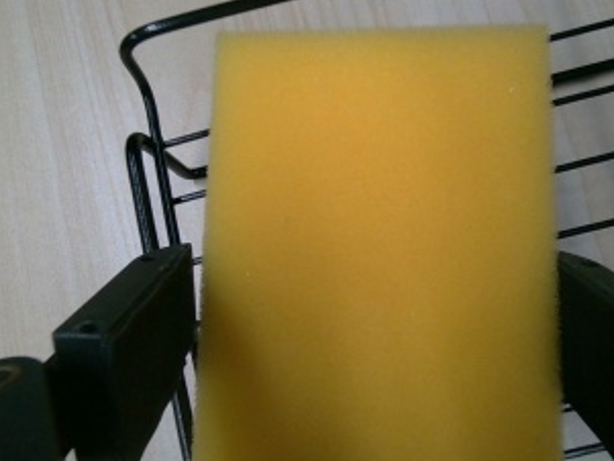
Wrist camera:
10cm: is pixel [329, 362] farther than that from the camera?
No
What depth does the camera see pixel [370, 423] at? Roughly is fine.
Around 7cm.
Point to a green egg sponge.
This photo doesn't show any green egg sponge.
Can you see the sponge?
Yes
